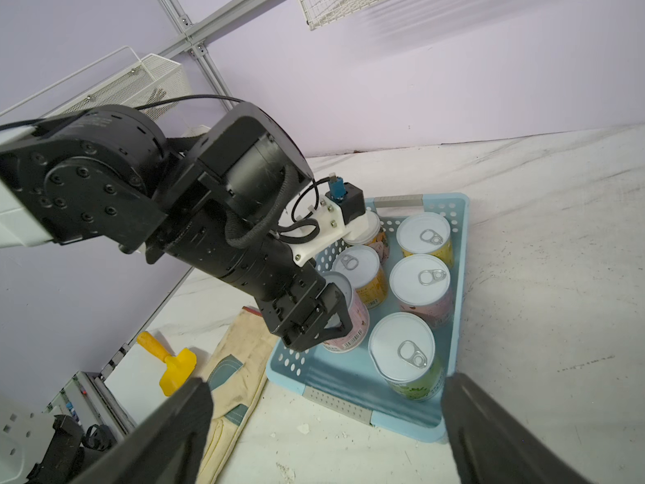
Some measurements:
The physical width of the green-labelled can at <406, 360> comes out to 6.8 cm.
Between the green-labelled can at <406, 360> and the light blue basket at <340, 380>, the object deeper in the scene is the light blue basket.
